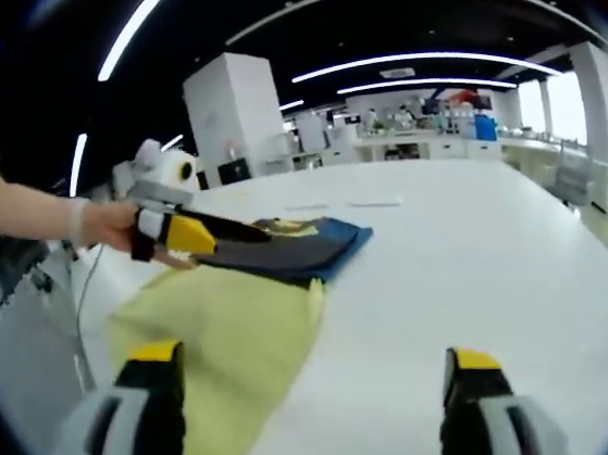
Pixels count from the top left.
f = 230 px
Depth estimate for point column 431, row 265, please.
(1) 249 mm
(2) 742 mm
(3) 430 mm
(1) 249 mm
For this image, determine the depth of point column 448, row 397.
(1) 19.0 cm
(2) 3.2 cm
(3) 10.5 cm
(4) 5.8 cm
(4) 5.8 cm
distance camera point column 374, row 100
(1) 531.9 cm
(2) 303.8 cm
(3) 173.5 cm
(1) 531.9 cm
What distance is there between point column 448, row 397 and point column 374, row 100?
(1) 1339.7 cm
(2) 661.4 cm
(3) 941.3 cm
(2) 661.4 cm
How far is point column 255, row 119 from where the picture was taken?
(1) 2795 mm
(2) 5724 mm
(1) 2795 mm
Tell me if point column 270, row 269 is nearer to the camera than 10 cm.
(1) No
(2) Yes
(1) No
